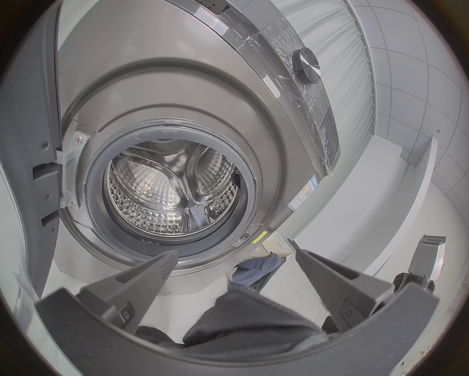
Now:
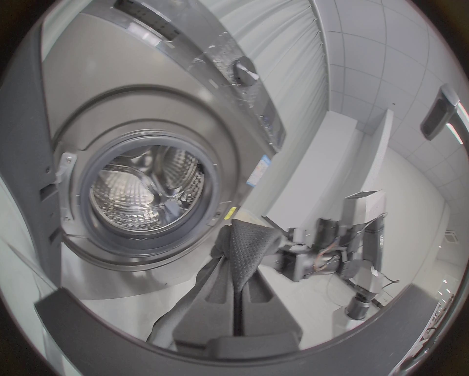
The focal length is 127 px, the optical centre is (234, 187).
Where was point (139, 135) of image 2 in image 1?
[165, 123]
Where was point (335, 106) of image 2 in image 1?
[381, 130]
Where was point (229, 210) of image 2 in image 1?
[259, 234]
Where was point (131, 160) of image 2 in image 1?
[164, 157]
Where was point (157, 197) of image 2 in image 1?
[184, 200]
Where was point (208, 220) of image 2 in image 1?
[234, 241]
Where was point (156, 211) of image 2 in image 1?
[180, 214]
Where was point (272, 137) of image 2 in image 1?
[327, 155]
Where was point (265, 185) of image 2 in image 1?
[299, 207]
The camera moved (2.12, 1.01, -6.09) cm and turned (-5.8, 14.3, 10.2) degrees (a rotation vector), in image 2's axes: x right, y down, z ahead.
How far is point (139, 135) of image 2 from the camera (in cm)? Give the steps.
Match in image 1: (165, 123)
Lens distortion: too large to triangulate
Estimated depth ≈ 15.6 cm
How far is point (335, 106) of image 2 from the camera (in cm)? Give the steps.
Match in image 1: (381, 130)
Lens distortion: too large to triangulate
Estimated depth ≈ 194.3 cm
